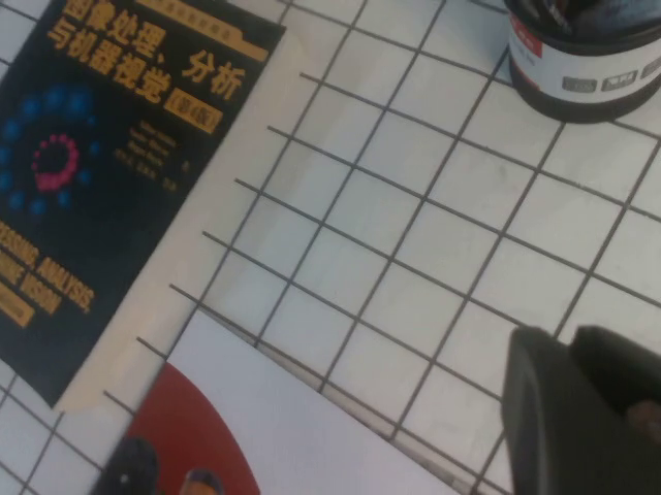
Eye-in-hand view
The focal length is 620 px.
Not the pixel distance, the real one: how far is the surface at (303, 74) from the surface at (25, 256) (mm)?
About 218 mm
Please compare the surface at (25, 256) and the surface at (444, 220) and say which is nearer to the camera.
The surface at (444, 220)
Tell me how far into the scene the surface at (253, 110) sits, measured from the camera. (in mm)
About 388 mm
Distance of the surface at (52, 108) from camera < 200 mm?
No
Kindly provide the distance between the surface at (444, 220) and the surface at (52, 108). (in mm)
About 278 mm
How far is the surface at (603, 295) from me, looking through this camera (mm)?
About 323 mm
